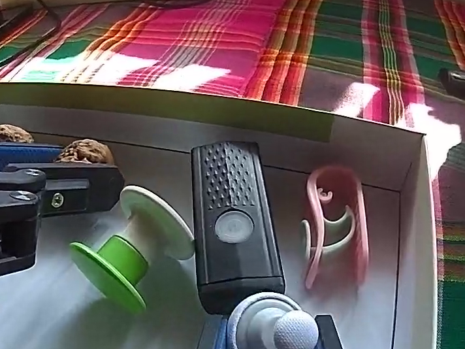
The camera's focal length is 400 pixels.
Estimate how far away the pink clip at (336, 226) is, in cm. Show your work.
Actual size ~ 2.3 cm
Opposite edges: (303, 228), (366, 225)
Apparent size = sqrt((366 - 303)**2 + (228 - 225)**2) = 63 px
Depth = focal length * actual size / apparent size = 400 * 2.3 / 63 = 14.6 cm
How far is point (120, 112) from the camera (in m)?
0.172
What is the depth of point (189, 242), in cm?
13.1
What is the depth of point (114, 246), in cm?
12.3
